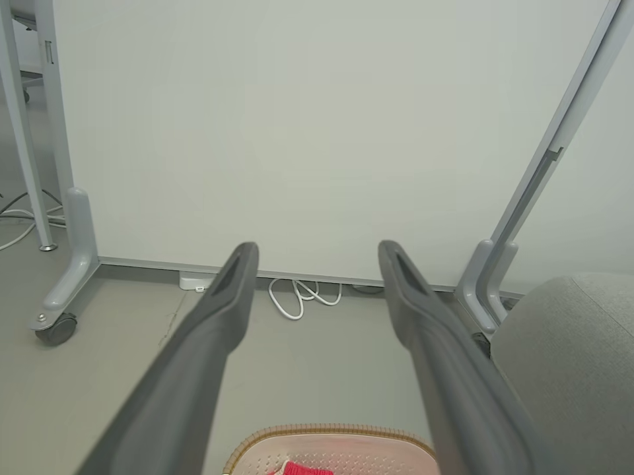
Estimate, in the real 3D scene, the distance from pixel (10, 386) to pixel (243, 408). 39.8 cm
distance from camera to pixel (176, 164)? 65.3 cm
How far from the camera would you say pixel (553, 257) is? 88.4 cm
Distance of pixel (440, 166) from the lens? 70.7 cm
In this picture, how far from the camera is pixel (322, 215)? 74.6 cm
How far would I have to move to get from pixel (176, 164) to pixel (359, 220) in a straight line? 41.3 cm
